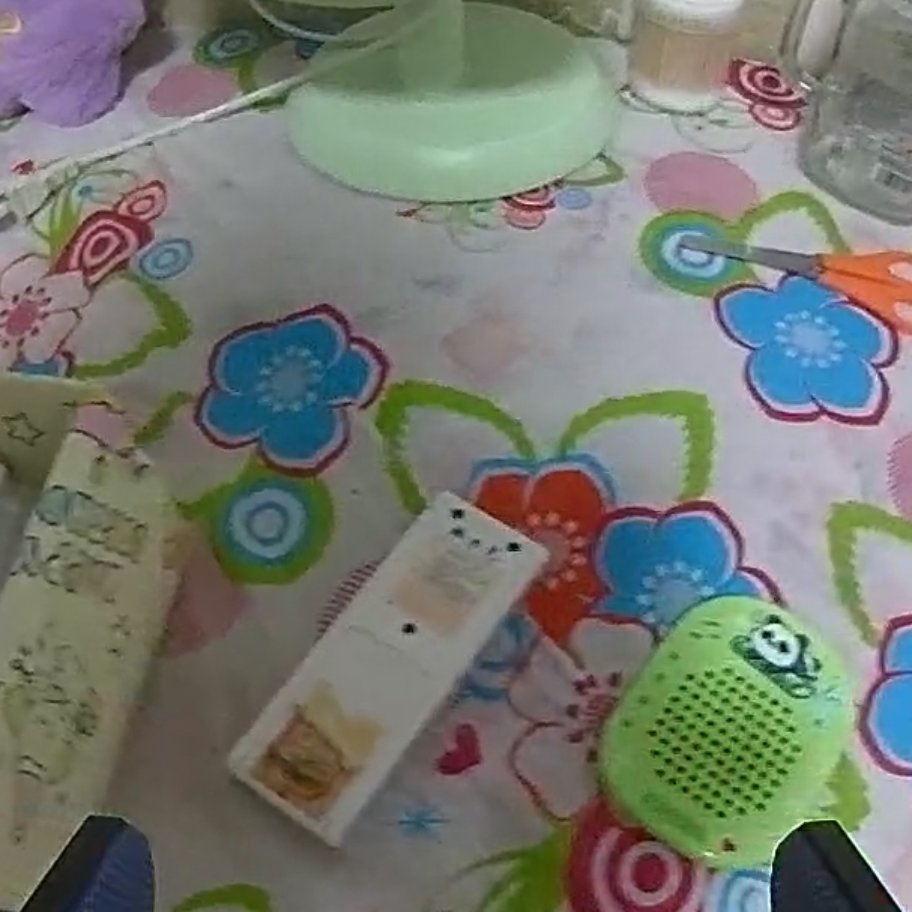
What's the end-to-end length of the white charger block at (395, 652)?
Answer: 4.7 in
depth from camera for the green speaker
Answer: 11.6 in
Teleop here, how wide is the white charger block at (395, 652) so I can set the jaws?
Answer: 1.8 in
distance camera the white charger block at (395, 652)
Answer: 11.7 in
